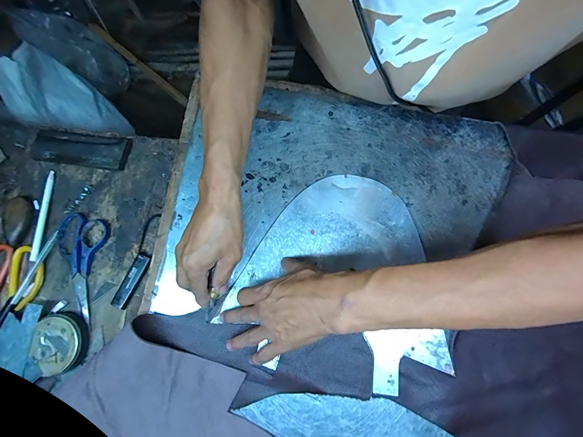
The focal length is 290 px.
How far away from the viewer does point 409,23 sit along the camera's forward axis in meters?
0.22

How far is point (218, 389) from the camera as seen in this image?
36.7 centimetres

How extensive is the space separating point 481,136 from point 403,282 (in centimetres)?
33.3

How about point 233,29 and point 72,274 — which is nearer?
point 233,29

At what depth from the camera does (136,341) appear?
13.81 inches

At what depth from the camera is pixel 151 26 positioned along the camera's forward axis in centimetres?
143.4

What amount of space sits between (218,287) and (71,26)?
1540mm

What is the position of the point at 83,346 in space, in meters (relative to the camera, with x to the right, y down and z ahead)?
(-0.282, 0.173, 0.390)

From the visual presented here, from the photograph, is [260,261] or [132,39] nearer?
[260,261]

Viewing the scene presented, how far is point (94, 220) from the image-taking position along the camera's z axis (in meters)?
0.44

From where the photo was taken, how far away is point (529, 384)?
374 mm

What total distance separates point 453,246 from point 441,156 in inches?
5.43

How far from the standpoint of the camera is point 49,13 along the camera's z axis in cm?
117.6

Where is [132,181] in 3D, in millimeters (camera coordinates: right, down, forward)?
(-251, -58, 455)

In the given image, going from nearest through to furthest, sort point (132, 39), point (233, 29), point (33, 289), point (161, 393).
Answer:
1. point (233, 29)
2. point (161, 393)
3. point (33, 289)
4. point (132, 39)

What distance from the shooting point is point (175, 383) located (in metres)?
0.36

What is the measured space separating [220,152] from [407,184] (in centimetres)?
27.6

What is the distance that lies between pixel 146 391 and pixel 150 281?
135mm

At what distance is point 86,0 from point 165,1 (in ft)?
1.11

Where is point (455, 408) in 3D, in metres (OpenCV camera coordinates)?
(0.204, 0.237, 0.359)

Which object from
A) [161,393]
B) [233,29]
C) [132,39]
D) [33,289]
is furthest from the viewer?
[132,39]

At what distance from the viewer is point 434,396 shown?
36.0 centimetres
